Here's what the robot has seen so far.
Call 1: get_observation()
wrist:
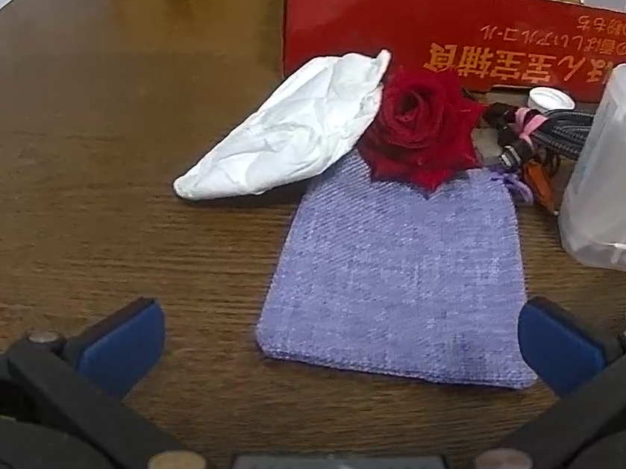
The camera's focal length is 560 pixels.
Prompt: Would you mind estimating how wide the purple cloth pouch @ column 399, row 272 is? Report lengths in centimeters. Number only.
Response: 9.8

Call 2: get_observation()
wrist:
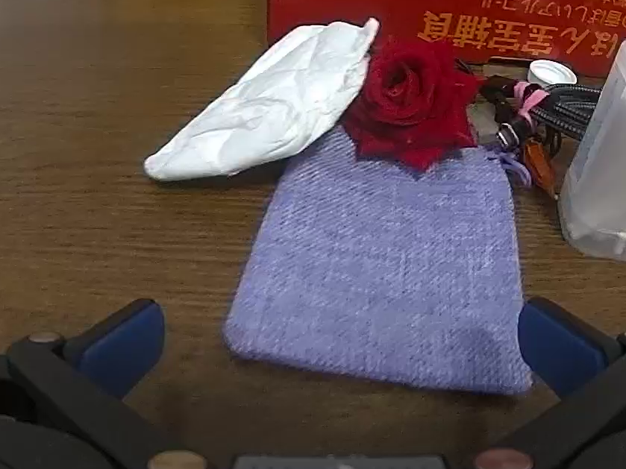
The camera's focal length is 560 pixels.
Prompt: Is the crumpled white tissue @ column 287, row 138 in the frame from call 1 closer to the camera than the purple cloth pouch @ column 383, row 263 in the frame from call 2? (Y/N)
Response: N

